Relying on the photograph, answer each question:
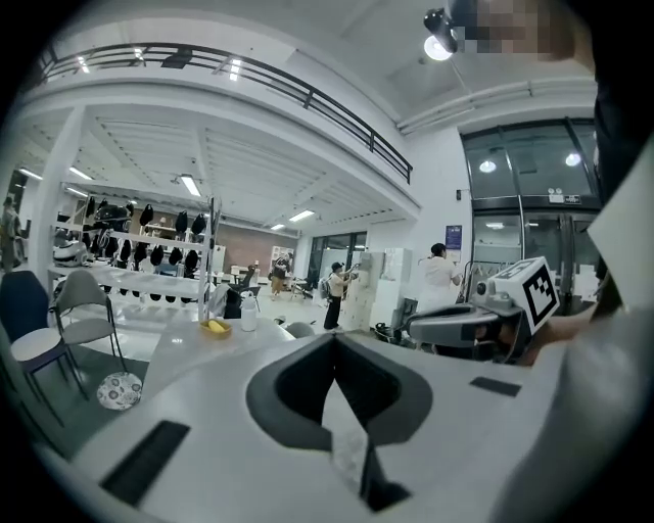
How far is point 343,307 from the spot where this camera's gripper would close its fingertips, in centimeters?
365.7

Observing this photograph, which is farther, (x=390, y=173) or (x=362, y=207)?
(x=362, y=207)

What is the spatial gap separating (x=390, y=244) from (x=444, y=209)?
51.82 inches

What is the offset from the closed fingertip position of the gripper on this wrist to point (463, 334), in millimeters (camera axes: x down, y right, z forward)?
(27, 132, 13)

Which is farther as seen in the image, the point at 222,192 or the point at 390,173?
the point at 222,192

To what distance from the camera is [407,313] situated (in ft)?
8.520

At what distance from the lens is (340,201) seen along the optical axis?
3449 millimetres

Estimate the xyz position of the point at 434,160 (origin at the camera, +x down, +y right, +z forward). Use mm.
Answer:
(-2042, 2166, 2530)

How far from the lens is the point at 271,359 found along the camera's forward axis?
0.066m

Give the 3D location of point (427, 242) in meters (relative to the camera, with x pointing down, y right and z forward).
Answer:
(-0.307, 1.857, 2.666)

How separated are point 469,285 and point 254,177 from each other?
4217 millimetres

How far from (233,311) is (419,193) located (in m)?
3.663

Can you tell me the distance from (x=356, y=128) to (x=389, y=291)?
2.841 m

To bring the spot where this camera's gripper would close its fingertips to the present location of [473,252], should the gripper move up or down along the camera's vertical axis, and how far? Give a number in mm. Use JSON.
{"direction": "up", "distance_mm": 146}

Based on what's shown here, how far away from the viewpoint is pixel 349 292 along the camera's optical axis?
139.83 inches

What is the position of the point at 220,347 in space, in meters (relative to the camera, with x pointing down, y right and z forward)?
(0.397, -0.490, 0.539)

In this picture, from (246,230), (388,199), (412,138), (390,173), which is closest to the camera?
(390,173)

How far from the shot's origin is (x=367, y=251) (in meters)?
3.458

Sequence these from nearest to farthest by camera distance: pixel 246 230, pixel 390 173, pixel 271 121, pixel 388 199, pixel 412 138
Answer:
pixel 271 121, pixel 390 173, pixel 388 199, pixel 412 138, pixel 246 230

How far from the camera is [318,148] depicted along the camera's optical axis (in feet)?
4.991

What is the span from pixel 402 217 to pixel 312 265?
313.4cm

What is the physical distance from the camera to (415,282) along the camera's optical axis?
2719mm

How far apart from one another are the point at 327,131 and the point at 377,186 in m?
1.075

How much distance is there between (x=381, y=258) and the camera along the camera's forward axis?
309.0 cm

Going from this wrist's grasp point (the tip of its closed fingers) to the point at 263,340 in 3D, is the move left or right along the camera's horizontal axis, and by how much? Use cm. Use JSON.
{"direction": "left", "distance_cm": 35.2}

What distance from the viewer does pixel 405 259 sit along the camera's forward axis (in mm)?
2803

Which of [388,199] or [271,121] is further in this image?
[388,199]
